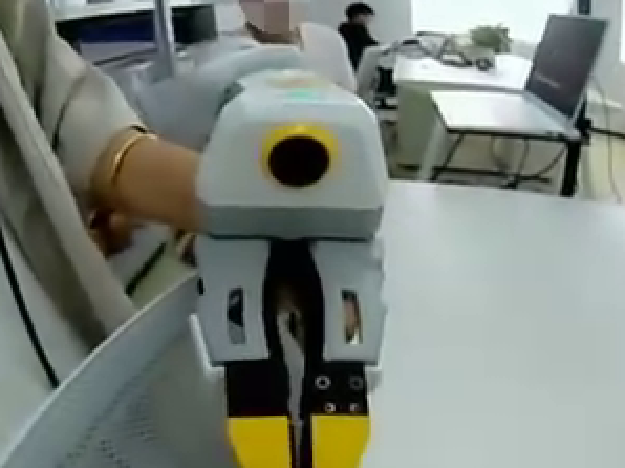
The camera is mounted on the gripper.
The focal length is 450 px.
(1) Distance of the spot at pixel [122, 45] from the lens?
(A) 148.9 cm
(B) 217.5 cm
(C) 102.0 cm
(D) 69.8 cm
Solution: (B)
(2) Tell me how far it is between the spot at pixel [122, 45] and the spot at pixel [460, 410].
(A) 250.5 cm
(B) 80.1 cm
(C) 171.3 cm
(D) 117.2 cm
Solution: (A)
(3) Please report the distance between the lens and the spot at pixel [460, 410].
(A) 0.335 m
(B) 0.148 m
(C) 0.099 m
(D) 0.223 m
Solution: (A)
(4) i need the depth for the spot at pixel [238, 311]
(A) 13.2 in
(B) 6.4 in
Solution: (B)
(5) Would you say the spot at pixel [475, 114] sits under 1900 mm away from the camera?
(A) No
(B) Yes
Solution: (B)
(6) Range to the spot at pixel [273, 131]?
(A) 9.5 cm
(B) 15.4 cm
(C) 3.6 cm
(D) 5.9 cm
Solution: (B)
